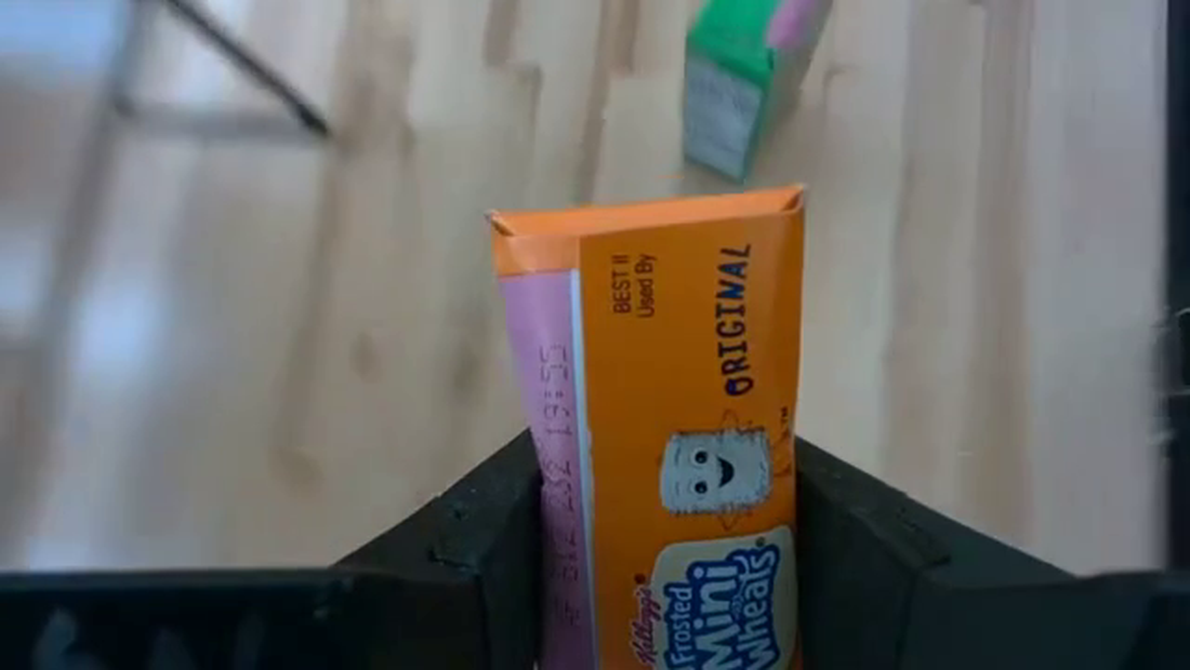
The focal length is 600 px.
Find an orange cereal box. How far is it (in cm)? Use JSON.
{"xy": [651, 287], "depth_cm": 7.1}
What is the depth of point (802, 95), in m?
0.365
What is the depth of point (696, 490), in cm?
7.2
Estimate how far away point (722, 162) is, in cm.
34.0
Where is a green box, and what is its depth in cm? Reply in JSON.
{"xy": [746, 75], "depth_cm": 25.1}
